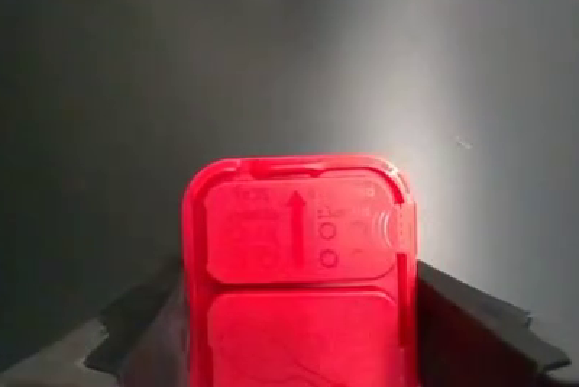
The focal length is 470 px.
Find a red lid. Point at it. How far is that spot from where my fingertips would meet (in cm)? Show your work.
Where the fingertips would meet: pixel (298, 279), depth ≈ 10.9 cm
Red lid: pixel (300, 254), depth ≈ 8.7 cm
Ahead = object depth - fingertip depth = 8.7 - 10.9 = -2.2 cm
Right of the fingertips ≈ -0.2 cm
Down from the fingertips ≈ -0.8 cm
Total distance = √(ahead² + right² + down²) = √((-2.2)² + (-0.2)² + (-0.8)²) = 2.3 cm
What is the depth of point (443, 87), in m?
0.23
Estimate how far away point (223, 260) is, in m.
0.09
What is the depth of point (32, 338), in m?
0.23
